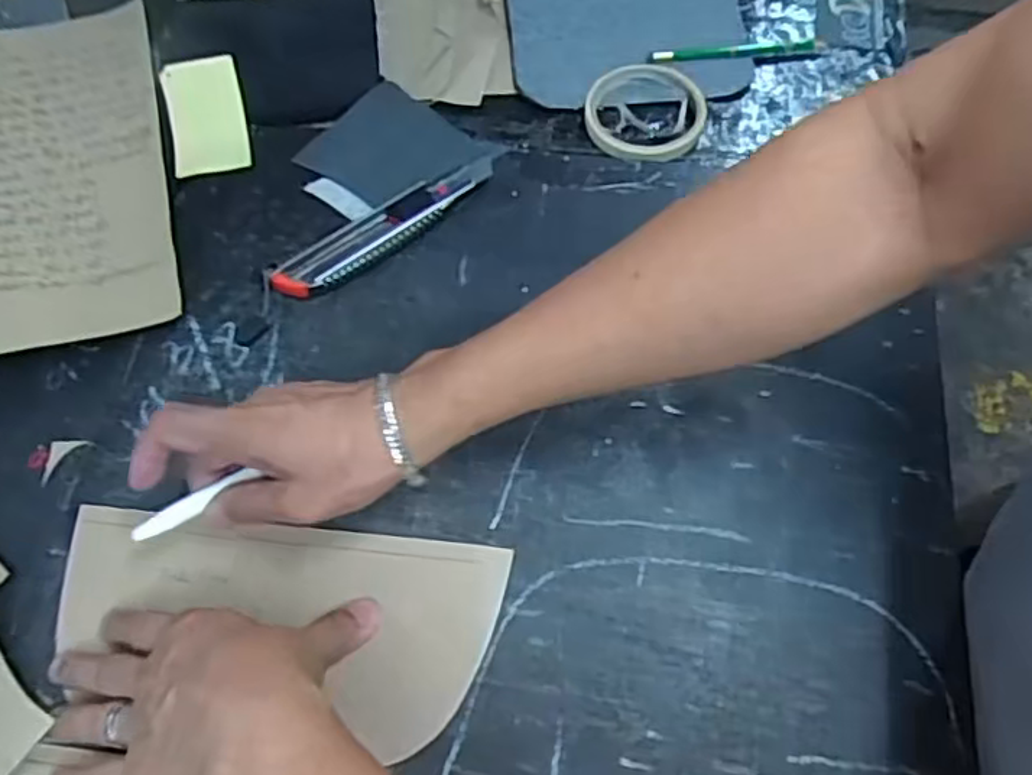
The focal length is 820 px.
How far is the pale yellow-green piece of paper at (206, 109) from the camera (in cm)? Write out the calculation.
Endpoints: (197, 58), (216, 173)
Real size ≈ 8.5 cm
Apparent size = √((216 - 197)² + (173 - 58)²) = 117 px
Depth = focal length · real size / apparent size = 820 · 8.5 / 117 = 59.6 cm
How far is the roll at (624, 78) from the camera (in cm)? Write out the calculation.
Endpoints: (583, 112), (708, 112)
Real size ≈ 9.2 cm
Apparent size = 708 - 583 = 125 px
Depth = focal length · real size / apparent size = 820 · 9.2 / 125 = 60.4 cm
